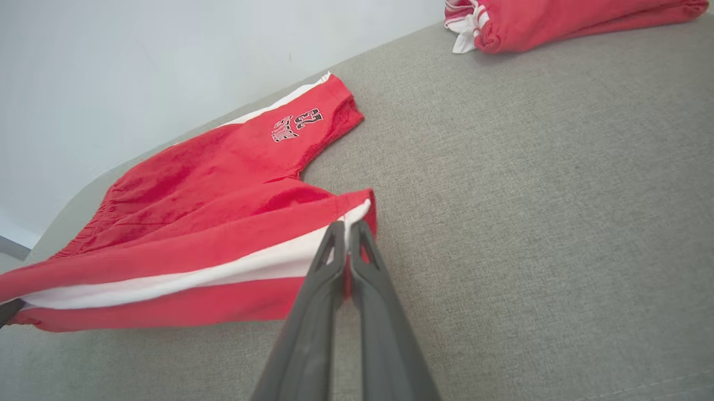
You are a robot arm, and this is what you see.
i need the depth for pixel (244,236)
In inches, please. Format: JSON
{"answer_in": 6.0}
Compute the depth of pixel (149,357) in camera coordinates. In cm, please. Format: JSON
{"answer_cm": 21.9}
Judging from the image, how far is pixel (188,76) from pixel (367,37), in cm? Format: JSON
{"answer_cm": 39.7}
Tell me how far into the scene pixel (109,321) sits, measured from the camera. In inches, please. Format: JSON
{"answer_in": 7.1}
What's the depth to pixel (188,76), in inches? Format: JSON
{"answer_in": 23.0}
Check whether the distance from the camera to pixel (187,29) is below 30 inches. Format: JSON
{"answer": true}
